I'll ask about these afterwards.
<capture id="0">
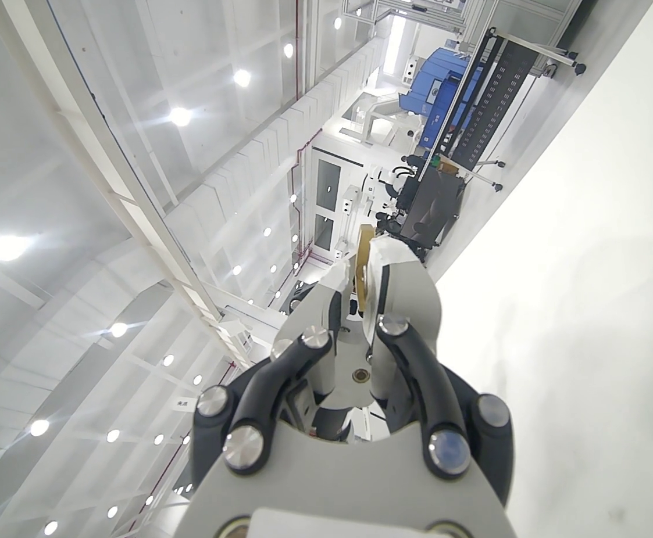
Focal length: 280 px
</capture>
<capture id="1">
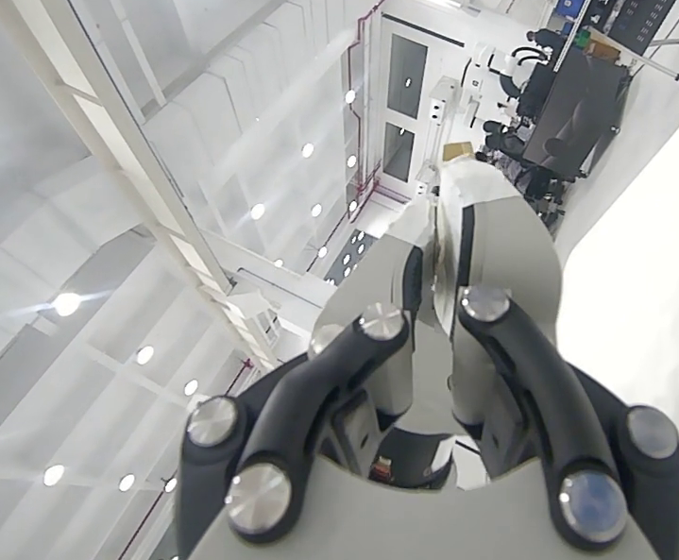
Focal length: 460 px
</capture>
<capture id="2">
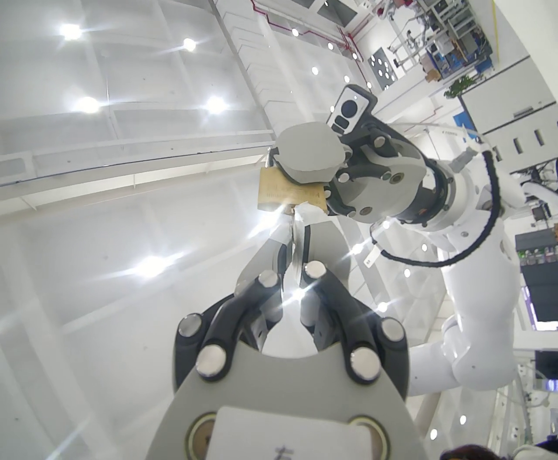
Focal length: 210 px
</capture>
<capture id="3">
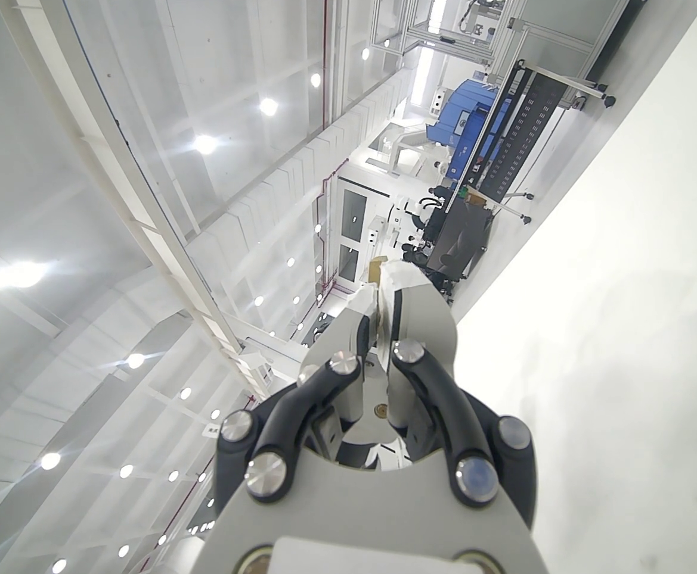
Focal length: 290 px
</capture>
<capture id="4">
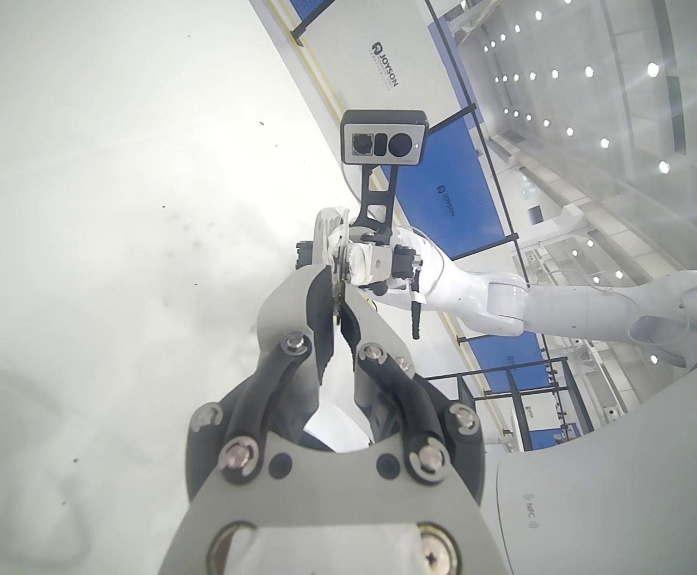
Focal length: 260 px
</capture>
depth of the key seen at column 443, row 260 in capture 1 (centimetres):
13.7
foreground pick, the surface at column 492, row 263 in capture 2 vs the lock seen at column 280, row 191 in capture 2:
lock seen at column 280, row 191 in capture 2
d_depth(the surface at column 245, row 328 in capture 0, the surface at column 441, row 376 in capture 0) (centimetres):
452.4
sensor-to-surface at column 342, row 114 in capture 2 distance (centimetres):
21.0
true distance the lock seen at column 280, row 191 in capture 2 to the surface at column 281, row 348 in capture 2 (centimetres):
313.4
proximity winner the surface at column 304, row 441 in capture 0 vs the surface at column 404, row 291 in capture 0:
surface at column 304, row 441 in capture 0
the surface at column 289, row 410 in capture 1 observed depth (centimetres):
9.1
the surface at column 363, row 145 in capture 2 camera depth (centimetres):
19.1
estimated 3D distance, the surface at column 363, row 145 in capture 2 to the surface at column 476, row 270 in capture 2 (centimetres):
25.6
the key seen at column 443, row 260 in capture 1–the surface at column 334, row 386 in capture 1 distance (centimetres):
5.9
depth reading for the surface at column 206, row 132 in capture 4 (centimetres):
30.0
